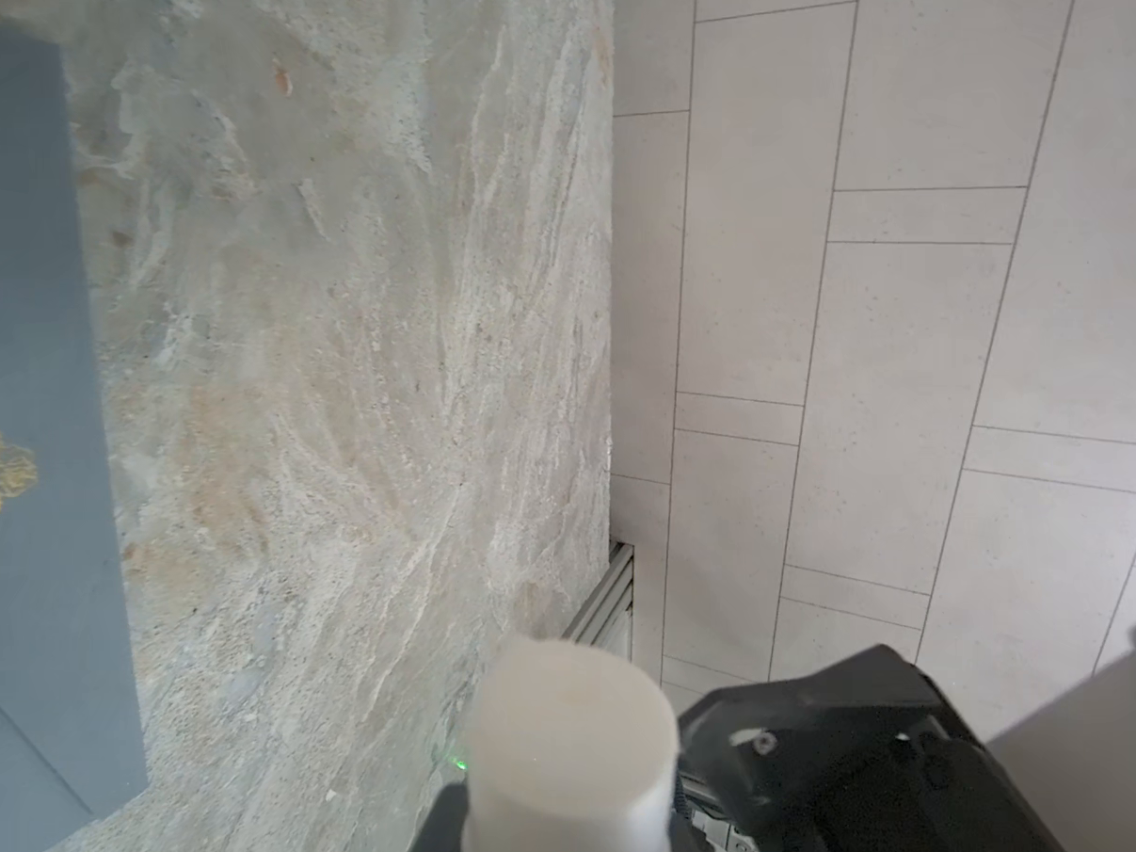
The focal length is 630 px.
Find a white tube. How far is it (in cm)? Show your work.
Position in the image: (568, 725)
Endpoints: (468, 811), (668, 820)
Size in the image = √((668 - 468)² + (820 - 811)²) = 200 px
Actual size ≈ 2.0 cm
Distance = focal length · actual size / size in the image = 630 · 2.0 / 200 = 6.3 cm
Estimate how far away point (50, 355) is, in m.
0.179
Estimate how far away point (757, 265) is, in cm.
56.6
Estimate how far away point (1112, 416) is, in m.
0.490
